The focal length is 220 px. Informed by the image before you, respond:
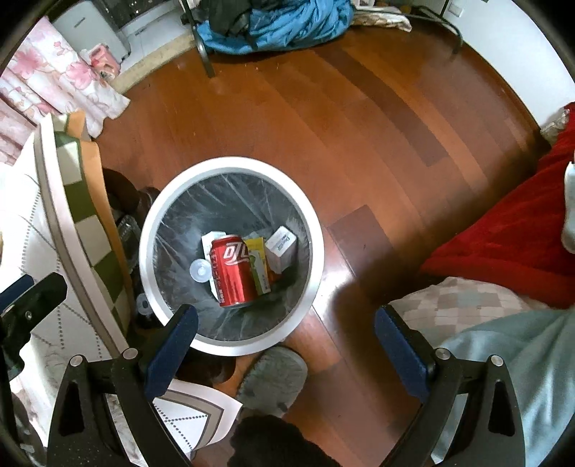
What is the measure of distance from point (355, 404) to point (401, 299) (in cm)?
37.9

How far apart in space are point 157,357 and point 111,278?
34.4cm

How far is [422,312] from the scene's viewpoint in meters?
0.218

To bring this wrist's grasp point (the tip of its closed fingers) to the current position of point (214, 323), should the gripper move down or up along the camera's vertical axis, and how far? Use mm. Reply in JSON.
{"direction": "down", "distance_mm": 78}

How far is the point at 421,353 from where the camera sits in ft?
0.211

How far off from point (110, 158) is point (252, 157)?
60.0cm

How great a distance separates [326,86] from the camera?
570 millimetres

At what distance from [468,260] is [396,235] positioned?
25.0 centimetres

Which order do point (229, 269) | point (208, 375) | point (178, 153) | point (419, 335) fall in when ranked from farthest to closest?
point (178, 153) → point (208, 375) → point (229, 269) → point (419, 335)

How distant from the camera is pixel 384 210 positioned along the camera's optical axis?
1.663 ft

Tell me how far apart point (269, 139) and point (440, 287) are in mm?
531

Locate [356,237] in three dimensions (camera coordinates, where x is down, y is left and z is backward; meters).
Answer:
(-0.017, -0.167, -0.505)

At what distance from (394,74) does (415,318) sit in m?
0.831

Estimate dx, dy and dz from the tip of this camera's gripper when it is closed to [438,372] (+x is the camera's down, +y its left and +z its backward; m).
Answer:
(0.007, -0.052, 0.076)

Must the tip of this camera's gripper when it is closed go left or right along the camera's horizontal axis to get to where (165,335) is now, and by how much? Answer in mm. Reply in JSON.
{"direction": "left", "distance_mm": 51}

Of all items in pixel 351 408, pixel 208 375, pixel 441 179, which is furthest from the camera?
pixel 441 179

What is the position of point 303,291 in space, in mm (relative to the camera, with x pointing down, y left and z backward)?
(53, -20, -242)

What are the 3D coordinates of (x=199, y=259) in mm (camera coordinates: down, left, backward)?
(26, 148, -364)

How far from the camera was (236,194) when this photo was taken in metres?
0.327

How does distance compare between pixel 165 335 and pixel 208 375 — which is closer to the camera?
pixel 165 335

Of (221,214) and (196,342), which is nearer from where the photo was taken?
(196,342)

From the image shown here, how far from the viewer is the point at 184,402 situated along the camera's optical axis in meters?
0.209

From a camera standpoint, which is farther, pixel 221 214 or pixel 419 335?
pixel 221 214

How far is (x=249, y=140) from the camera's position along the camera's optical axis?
56.2cm

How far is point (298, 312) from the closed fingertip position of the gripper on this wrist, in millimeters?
110

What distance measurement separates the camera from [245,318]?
1.050ft

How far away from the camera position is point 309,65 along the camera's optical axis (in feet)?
1.935
